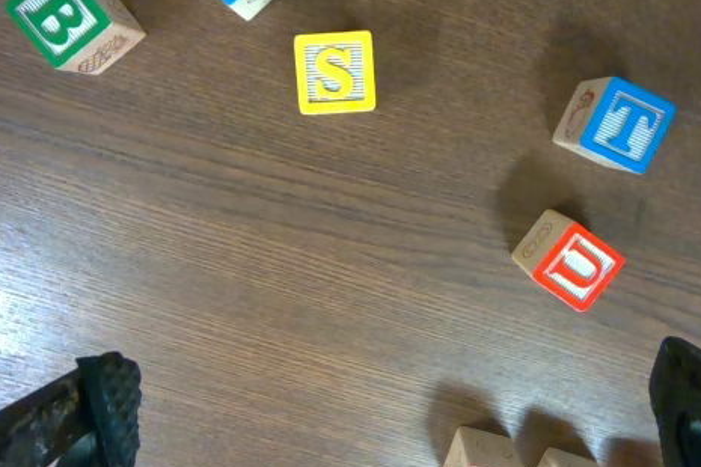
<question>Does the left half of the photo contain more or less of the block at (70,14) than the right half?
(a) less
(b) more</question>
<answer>(b)</answer>
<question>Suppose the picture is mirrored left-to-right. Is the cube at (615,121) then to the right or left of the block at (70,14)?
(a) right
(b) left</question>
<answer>(b)</answer>
